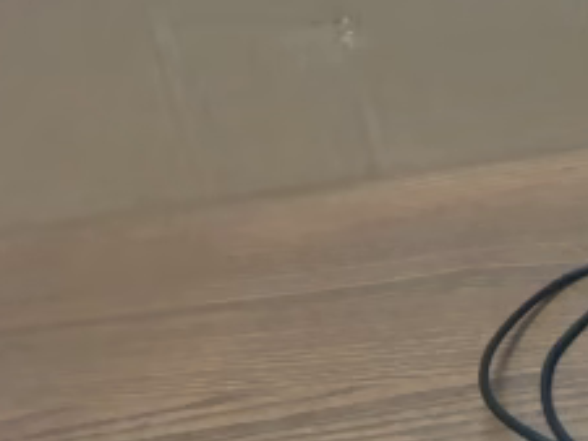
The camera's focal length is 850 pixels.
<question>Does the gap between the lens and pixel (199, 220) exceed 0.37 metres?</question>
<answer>Yes</answer>
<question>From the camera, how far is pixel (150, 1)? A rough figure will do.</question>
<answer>0.65 metres</answer>
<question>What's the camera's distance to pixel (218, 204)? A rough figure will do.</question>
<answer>0.70 metres</answer>
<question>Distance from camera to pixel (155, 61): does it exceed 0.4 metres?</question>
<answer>Yes</answer>
